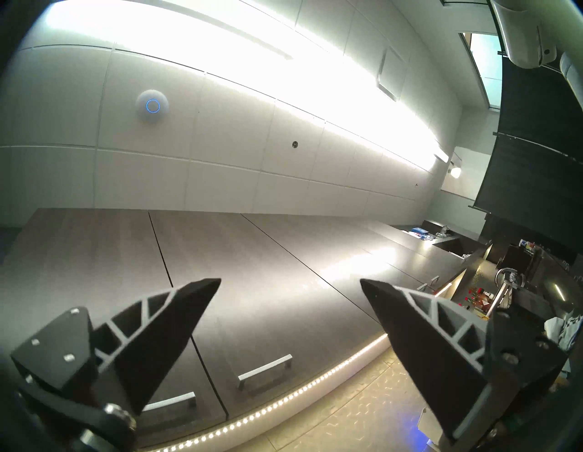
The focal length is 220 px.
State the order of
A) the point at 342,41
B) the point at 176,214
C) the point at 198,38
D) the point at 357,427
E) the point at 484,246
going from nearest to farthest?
the point at 357,427
the point at 176,214
the point at 198,38
the point at 342,41
the point at 484,246

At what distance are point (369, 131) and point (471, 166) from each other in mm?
3818

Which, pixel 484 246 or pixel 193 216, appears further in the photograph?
pixel 484 246

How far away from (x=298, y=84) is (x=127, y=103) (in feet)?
4.55

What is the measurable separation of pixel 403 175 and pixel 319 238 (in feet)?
11.09

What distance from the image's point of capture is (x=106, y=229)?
2.245 ft

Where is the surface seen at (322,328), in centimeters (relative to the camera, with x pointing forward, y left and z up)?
(52.8, -7.9, -25.2)

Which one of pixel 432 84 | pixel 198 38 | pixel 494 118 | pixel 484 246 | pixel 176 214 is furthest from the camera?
pixel 494 118

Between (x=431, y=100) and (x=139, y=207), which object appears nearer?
(x=139, y=207)

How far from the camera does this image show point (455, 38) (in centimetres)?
248.5

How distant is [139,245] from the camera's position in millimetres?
656

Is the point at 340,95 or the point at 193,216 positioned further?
the point at 340,95

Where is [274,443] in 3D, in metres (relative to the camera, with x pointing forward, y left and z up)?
(0.501, 0.044, -0.592)

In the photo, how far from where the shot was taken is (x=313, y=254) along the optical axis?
3.116 ft

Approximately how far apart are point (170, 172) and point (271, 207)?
1016 mm

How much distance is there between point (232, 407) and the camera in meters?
0.30

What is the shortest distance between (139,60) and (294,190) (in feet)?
5.62

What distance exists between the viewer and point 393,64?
101.10 inches

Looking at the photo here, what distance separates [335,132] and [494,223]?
3.33m

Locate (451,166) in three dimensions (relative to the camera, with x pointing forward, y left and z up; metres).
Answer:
(5.050, -4.016, 1.487)

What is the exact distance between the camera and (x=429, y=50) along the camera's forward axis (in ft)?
9.83

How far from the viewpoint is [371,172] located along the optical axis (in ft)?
10.38

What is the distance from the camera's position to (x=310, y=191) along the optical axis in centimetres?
253.8
